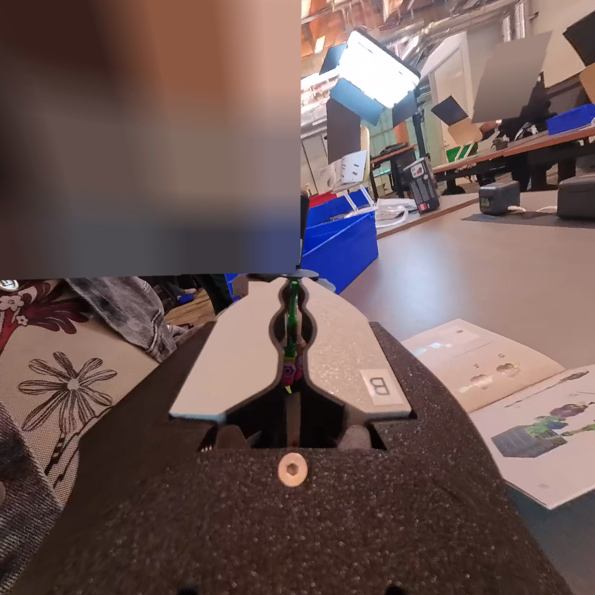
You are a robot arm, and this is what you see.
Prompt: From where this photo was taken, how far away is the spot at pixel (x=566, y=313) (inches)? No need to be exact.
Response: 9

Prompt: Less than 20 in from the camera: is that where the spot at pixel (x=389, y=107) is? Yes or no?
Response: no

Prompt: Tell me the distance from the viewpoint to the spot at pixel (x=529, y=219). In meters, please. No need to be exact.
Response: 0.47

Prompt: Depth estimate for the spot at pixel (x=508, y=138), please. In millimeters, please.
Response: 2268

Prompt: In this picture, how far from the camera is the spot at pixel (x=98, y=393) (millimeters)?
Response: 188

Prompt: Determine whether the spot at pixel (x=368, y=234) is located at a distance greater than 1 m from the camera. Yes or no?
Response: no

